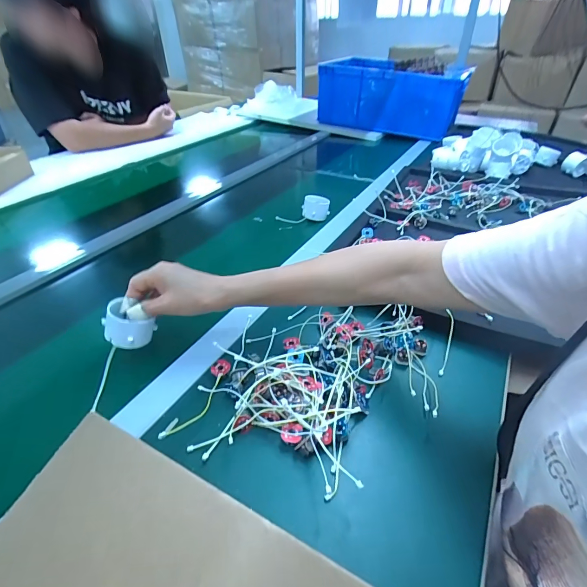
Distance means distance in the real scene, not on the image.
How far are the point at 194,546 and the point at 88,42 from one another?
131.9 cm

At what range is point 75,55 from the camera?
3.499 feet

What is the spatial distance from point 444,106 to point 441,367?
42.17 inches

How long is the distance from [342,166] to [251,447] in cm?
88.8

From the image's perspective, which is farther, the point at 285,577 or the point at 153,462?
the point at 153,462

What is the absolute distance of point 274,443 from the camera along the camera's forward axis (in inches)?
12.99

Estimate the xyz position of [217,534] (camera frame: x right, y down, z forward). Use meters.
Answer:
(-0.048, 0.151, 0.218)

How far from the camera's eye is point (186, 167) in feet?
4.34

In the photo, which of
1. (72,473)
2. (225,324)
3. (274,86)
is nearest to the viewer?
(72,473)

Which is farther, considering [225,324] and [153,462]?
[225,324]

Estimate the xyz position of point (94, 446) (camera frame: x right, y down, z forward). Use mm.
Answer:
(-146, 113, 256)

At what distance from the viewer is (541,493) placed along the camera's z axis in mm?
222

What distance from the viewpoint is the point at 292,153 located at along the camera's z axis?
1.10 metres

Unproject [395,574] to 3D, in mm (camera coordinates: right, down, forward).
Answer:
(75, 207, 256)

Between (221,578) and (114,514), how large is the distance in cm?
8.3

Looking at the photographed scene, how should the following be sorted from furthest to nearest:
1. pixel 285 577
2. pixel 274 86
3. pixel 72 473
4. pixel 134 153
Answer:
pixel 274 86 → pixel 134 153 → pixel 72 473 → pixel 285 577

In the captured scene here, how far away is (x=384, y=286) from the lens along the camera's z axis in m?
0.36

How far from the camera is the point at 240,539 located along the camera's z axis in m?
0.21

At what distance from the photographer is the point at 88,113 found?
1.17m

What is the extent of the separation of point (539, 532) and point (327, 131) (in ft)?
4.22

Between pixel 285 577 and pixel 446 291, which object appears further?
pixel 446 291

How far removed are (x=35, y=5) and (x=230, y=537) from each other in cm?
132.0

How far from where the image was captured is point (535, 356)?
42.3cm
